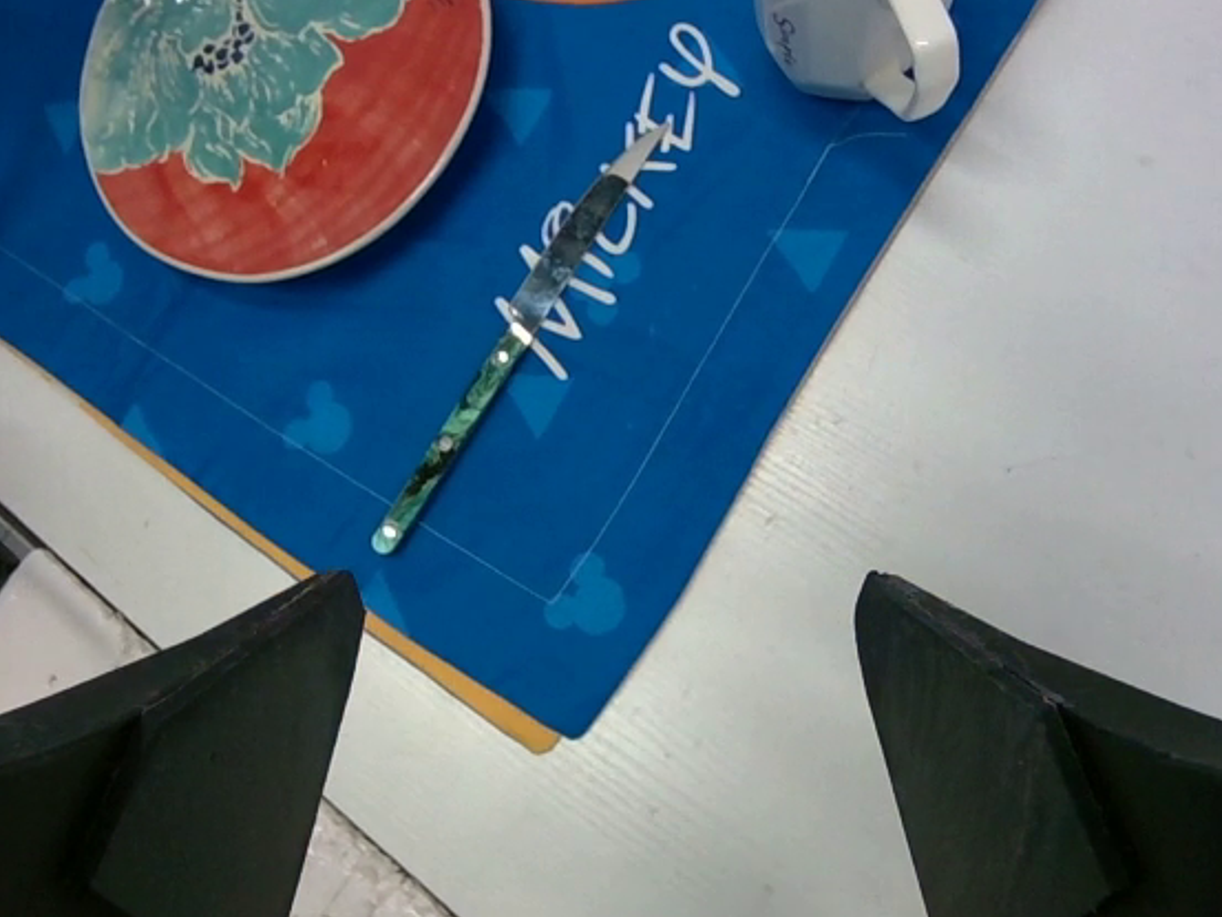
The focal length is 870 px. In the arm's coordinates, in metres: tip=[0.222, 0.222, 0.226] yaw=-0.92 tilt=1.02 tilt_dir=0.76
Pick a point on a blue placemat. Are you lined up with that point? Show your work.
Blue placemat: at (754, 268)
Going straight down, the gripper lands at: (711, 594)
Error right in the image ~ 0.023 m
Error up in the image ~ 0.141 m
Image right, in the arm's axes = (cos(yaw), sin(yaw)) = (cos(-0.92), sin(-0.92)) = (0.606, -0.796)
Image up, in the arm's axes = (-sin(yaw), cos(yaw)) = (0.796, 0.606)
Move = error right * image right + error up * image up = 0.023 * (0.606, -0.796) + 0.141 * (0.796, 0.606) = (0.126, 0.067) m
New position = tip + move = (0.222, 0.222) + (0.126, 0.067) = (0.348, 0.289) m
Distance to move = sqrt(0.126**2 + 0.067**2) = 0.143 m
Lined up (within 0.02 m)? 0.143 >= 0.02, so no
